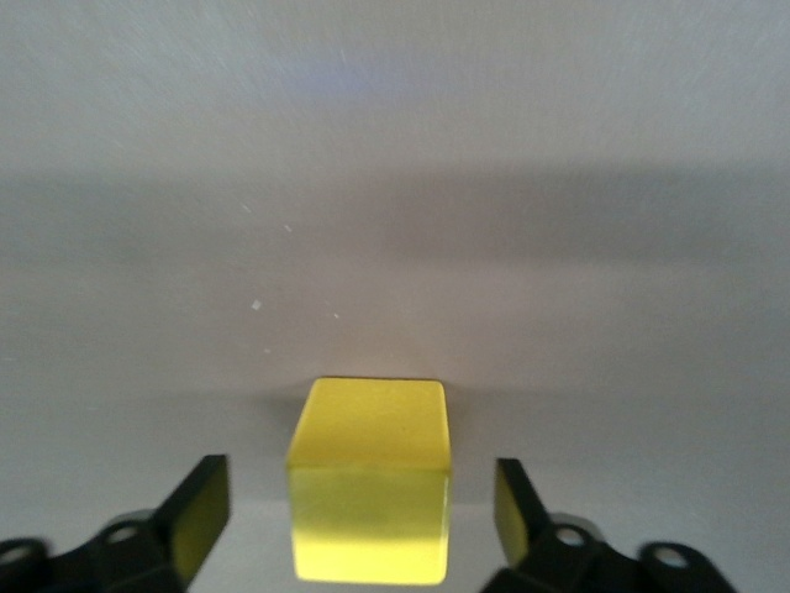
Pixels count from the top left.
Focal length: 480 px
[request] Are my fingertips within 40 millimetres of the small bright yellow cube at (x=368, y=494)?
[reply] Yes
